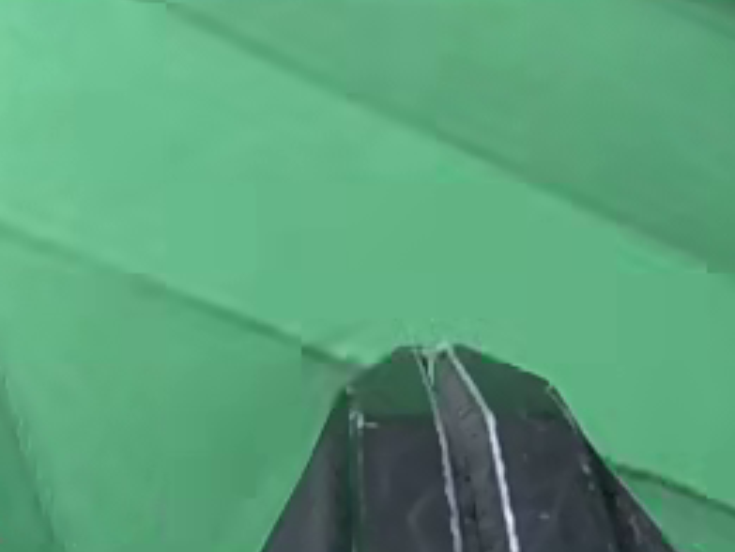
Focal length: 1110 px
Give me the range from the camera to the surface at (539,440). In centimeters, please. 7.2
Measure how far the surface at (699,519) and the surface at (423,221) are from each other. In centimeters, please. 4.1
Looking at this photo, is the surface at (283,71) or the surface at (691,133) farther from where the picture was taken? surface at (691,133)
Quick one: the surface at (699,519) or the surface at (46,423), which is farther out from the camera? surface at (699,519)
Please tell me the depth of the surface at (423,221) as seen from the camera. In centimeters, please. 11.5
